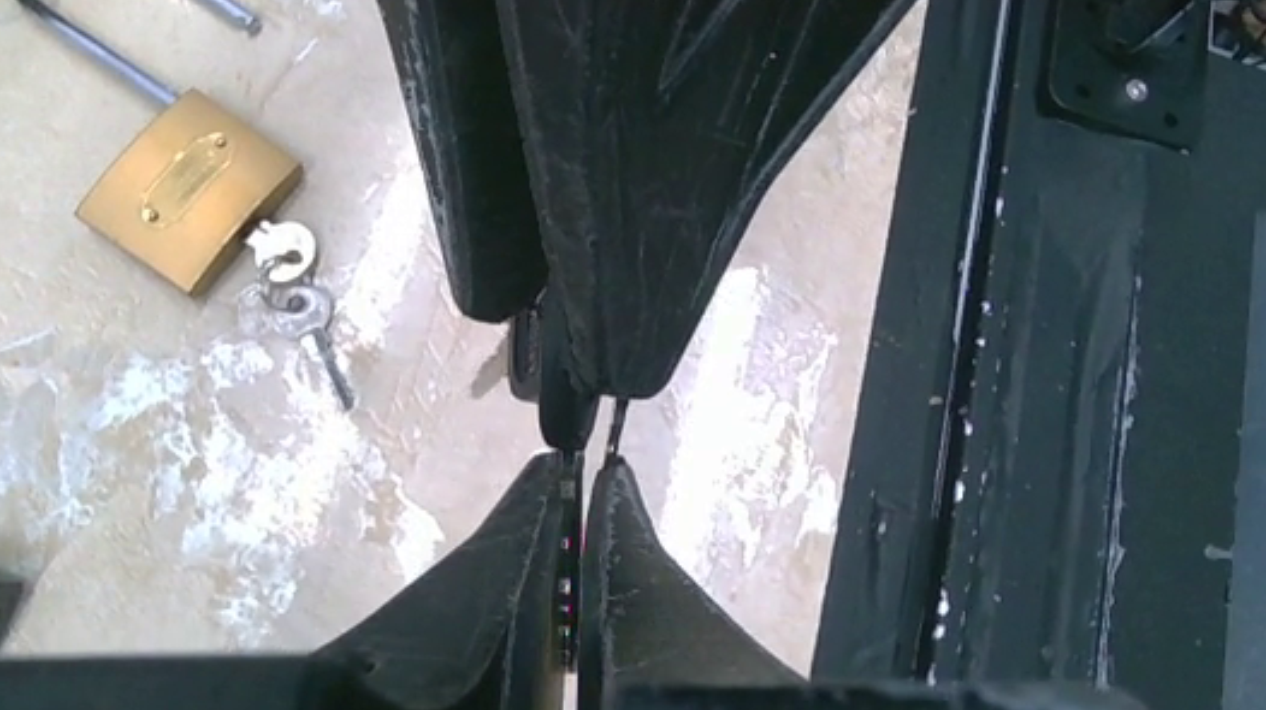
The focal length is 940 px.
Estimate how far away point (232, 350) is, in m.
0.31
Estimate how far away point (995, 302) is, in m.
0.36
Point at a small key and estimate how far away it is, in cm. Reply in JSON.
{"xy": [282, 249], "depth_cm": 31.3}
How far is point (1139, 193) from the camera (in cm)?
37.8
